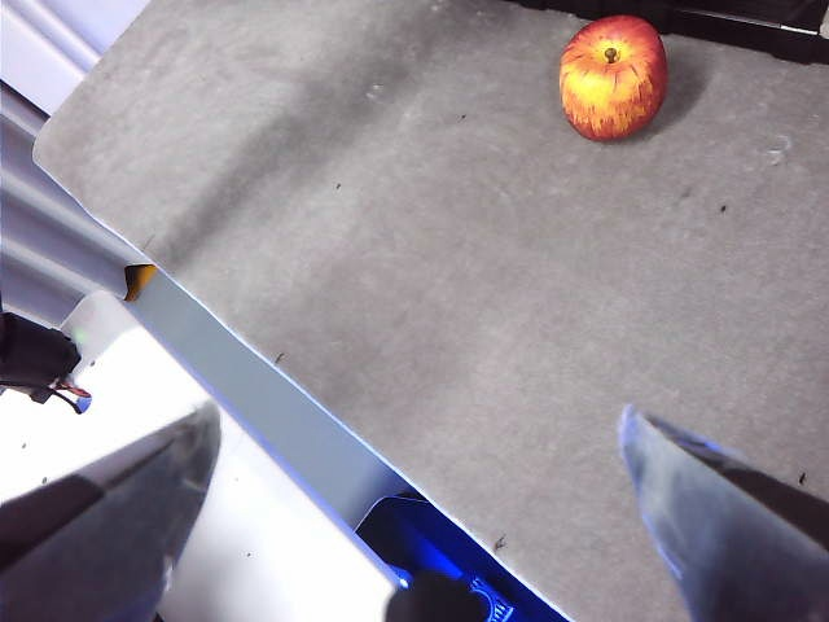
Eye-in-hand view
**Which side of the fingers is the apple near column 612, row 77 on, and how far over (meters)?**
0.117 m to the right

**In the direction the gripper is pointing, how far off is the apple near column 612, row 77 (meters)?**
0.276 m

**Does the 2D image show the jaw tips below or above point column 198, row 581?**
above

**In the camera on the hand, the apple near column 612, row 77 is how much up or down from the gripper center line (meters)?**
0.075 m up

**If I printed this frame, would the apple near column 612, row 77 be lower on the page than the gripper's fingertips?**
no

